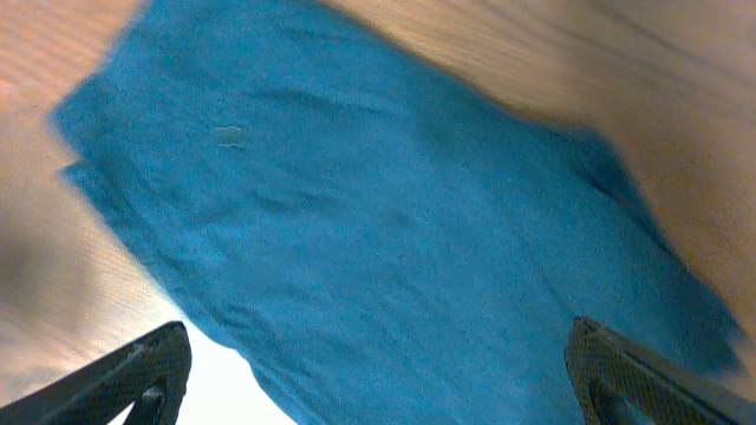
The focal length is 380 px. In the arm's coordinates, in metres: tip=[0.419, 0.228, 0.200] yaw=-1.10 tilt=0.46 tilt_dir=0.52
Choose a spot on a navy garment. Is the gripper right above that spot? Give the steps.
Navy garment: at (382, 234)
Where the gripper would land: (382, 264)
Error right in the picture ≈ 0.000 m
Error up in the picture ≈ 0.024 m
Picture right, in the arm's axes = (cos(yaw), sin(yaw)) = (cos(-1.10), sin(-1.10)) = (0.454, -0.891)
Picture up, in the arm's axes = (-sin(yaw), cos(yaw)) = (0.891, 0.454)
Move = error right × picture right + error up × picture up = 0.000 × (0.454, -0.891) + 0.024 × (0.891, 0.454) = (0.021, 0.011) m
New position = tip + move = (0.419, 0.228) + (0.021, 0.011) = (0.440, 0.239) m
Length of the move = √(0.021² + 0.011²) = 0.024 m
Lined up (within 0.02 m)? 0.024 ≥ 0.02, so no
